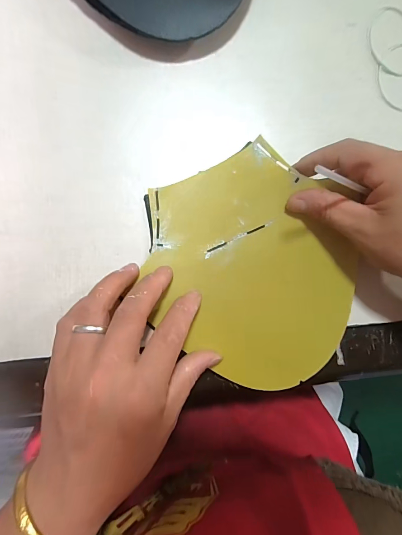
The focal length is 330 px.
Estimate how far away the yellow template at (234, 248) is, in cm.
24.9
